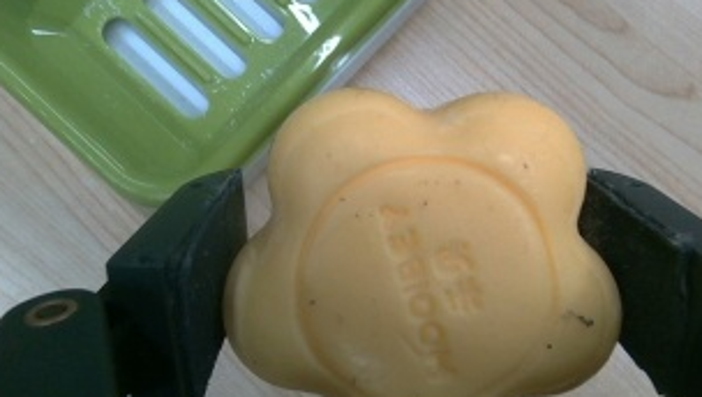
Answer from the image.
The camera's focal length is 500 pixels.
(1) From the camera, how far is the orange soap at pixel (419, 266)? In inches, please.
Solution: The orange soap at pixel (419, 266) sits about 2.6 in away.
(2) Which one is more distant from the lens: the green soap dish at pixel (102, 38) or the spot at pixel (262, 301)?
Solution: The green soap dish at pixel (102, 38) is further.
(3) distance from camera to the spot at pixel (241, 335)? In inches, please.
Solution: Estimated at 3.0 in.
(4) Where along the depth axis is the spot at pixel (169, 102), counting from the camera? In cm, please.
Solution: About 16.1 cm.
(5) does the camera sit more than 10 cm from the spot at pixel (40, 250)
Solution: yes
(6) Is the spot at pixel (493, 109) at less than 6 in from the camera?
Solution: yes
